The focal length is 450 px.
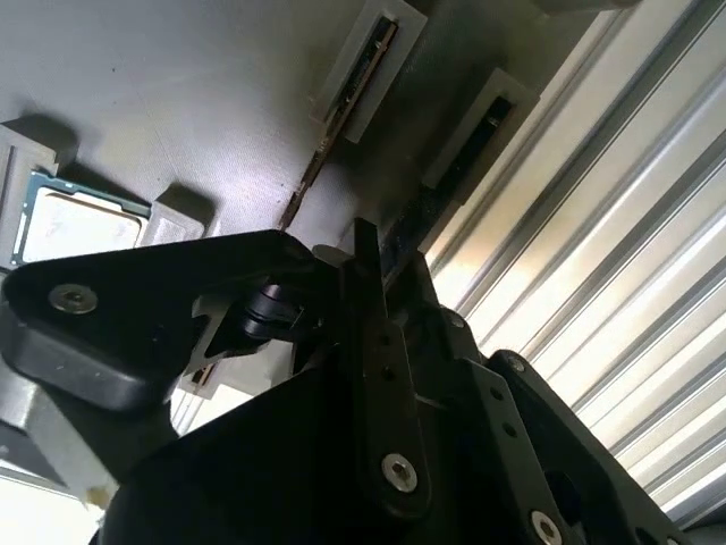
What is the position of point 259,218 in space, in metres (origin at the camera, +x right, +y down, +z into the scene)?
(-0.035, -0.018, 0.154)

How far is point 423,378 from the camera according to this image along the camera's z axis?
10.5 centimetres

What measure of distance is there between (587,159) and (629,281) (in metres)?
0.057

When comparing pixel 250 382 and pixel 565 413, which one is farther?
pixel 250 382

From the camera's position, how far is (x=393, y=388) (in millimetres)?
78

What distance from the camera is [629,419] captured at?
216mm

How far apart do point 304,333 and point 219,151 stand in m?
0.070

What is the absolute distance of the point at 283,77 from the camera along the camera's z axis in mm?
133

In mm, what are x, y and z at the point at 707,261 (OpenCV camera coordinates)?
(136, -4, 175)

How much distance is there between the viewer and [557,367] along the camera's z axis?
19.9 centimetres

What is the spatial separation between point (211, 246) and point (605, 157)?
5.29 inches

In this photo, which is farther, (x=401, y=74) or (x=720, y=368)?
(x=720, y=368)

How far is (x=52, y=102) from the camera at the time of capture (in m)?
0.135

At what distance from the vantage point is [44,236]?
146mm

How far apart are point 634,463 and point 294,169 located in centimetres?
22.8

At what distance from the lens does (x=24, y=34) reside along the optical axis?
0.415ft

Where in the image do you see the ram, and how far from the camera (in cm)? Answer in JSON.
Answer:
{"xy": [338, 124], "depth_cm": 11.8}

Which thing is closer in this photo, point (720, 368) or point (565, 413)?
point (565, 413)
